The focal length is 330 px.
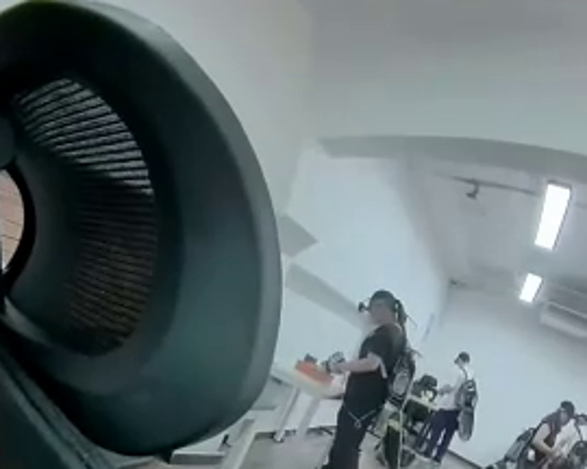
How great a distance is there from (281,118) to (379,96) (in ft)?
1.787

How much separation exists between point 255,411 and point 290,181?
1.191 metres

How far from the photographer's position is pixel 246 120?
186.8 cm

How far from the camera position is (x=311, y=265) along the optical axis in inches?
95.41

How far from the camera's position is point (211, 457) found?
71.53 inches

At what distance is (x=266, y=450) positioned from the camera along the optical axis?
7.889ft

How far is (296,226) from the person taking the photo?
193.6 centimetres

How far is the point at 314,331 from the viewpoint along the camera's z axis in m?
2.881

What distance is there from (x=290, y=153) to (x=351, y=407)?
1645 mm

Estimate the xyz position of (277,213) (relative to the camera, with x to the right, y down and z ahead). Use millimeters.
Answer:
(-83, -108, 1841)

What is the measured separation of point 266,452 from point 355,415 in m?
0.862

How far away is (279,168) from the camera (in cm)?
194.5

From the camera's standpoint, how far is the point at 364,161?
110.35 inches

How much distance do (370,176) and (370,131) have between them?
1097 millimetres

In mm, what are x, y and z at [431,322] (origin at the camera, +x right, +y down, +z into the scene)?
(2262, 1259, 5496)

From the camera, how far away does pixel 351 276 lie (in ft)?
9.776

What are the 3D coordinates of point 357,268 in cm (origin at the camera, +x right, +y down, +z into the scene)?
(54.9, 27.3, 303.9)
